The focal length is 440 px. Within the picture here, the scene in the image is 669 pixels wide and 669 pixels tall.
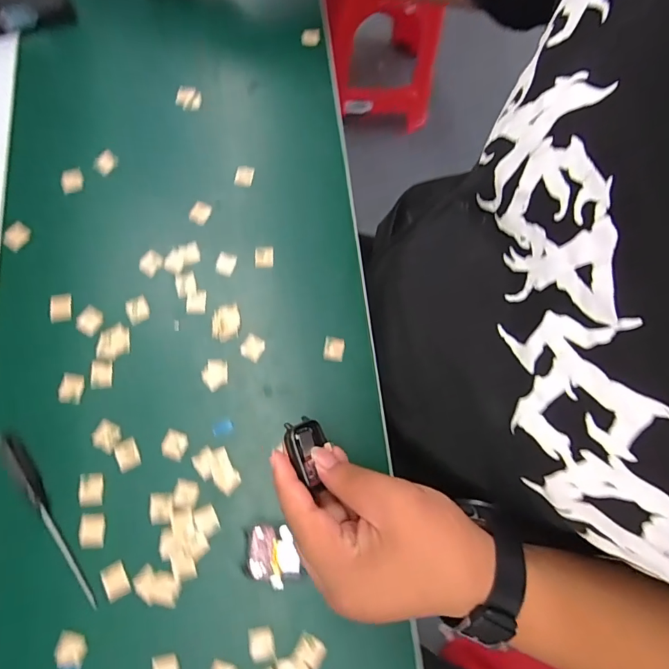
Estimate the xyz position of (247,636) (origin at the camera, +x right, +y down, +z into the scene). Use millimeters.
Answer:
(-60, 208, 296)

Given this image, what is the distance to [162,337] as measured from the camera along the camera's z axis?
0.354 m

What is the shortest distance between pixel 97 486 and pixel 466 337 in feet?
0.941

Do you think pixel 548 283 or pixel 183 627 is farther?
pixel 183 627

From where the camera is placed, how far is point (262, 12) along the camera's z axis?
19.74 inches

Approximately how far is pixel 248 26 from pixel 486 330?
45.2 centimetres

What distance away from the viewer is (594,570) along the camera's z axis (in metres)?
0.278

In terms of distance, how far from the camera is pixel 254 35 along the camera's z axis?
51.8 cm

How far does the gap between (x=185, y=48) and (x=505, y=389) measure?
505mm

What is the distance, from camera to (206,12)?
49.9cm

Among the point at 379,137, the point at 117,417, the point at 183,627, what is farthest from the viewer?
the point at 379,137

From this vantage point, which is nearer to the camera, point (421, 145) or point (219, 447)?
point (219, 447)

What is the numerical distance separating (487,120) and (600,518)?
4.509 ft

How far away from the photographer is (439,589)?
23.0cm

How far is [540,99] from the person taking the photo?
10.06 inches

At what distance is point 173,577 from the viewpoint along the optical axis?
302mm

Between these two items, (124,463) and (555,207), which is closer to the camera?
(555,207)

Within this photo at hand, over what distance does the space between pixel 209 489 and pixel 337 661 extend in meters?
0.149

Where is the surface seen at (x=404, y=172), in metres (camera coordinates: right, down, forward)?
(0.220, -0.508, 1.400)

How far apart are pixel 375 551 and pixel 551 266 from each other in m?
0.183

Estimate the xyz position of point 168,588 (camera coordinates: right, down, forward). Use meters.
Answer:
(-0.116, 0.177, 0.300)

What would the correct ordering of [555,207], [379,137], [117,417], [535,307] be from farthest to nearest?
[379,137] > [117,417] > [535,307] > [555,207]

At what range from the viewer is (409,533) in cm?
23.6
